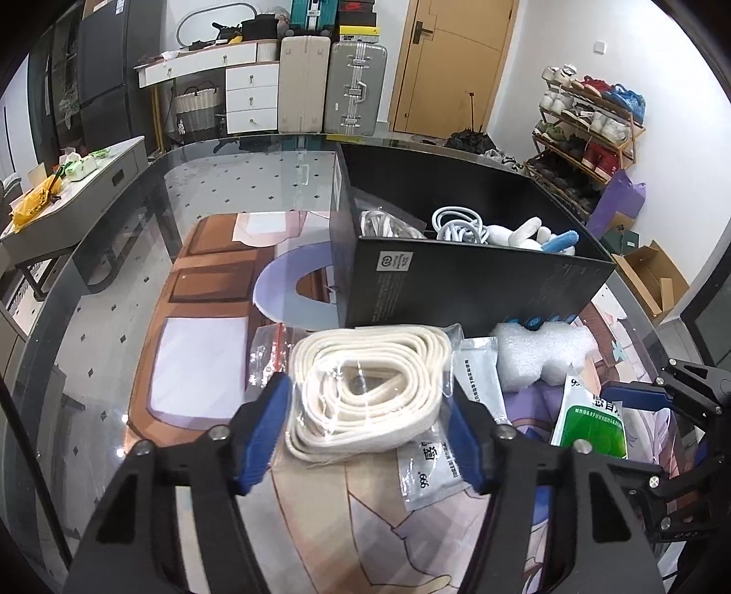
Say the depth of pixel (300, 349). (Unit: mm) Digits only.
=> 123
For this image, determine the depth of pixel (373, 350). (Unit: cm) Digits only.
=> 12.0
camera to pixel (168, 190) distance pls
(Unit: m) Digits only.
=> 0.323
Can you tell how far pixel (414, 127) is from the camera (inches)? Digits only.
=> 81.3
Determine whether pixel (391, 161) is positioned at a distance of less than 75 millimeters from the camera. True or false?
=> false
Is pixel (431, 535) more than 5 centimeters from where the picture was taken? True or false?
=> true
